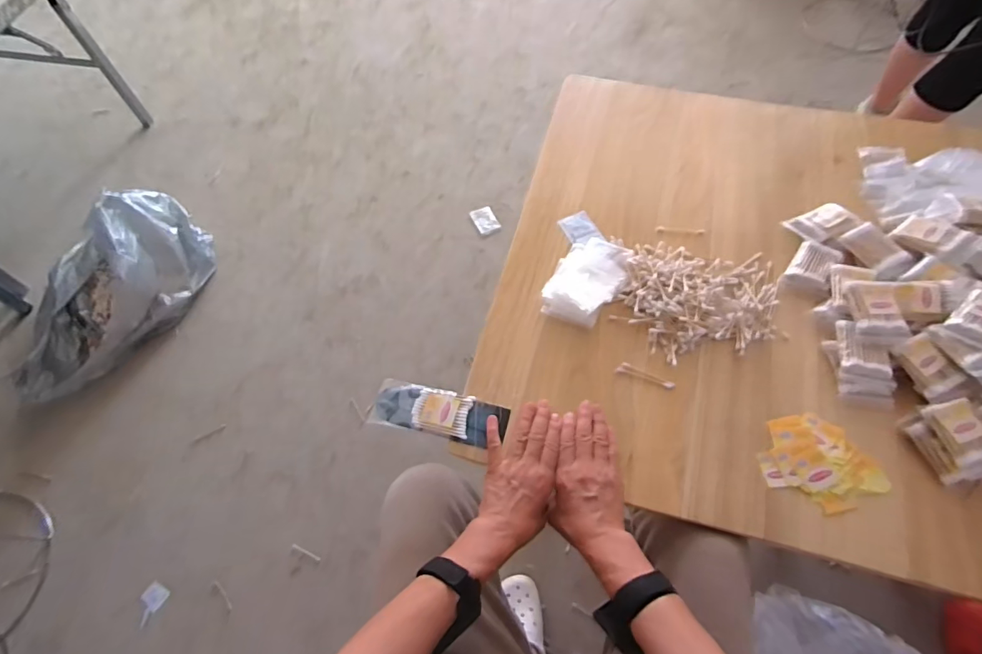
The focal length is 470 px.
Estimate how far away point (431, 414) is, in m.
0.607
